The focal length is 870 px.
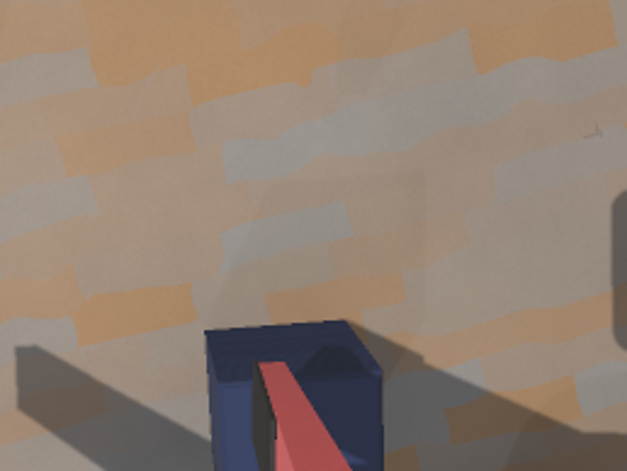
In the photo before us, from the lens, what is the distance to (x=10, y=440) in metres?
0.195

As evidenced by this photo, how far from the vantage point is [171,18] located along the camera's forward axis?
0.595ft

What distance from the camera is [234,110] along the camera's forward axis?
189mm

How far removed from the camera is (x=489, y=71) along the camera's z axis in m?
0.199

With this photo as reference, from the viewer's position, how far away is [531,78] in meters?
0.201

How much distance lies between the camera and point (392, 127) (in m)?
0.197

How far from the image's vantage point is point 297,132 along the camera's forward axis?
193 mm
